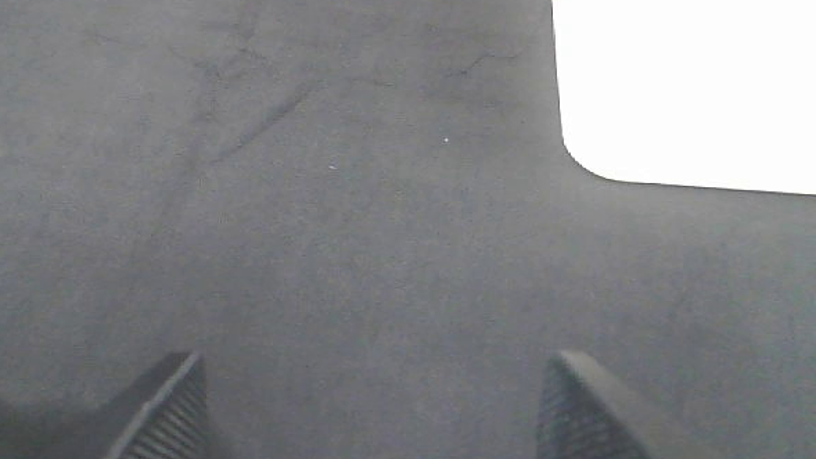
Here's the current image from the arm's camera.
Which way to the white box at <686, 36> from the tool tip, left or right?
right
wrist view, fingers at the white box at <686, 36>, up or down?
up
How far forward must the end effector still travel before its fingertips come level with the white box at <686, 36>?
37.7 centimetres
